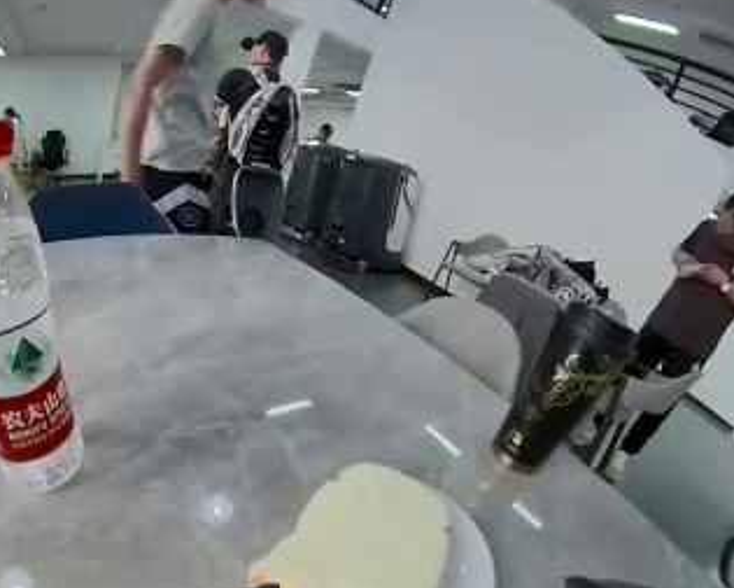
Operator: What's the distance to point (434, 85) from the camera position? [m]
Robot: Around 3.361 metres.
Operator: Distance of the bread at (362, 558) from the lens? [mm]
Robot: Around 180 millimetres.
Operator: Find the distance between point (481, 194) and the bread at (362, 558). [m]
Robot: Around 3.219 metres.
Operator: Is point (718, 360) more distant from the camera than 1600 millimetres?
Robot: Yes.
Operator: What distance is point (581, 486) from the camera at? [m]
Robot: Around 0.328 metres.
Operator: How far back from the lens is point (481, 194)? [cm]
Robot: Around 306.3 centimetres.
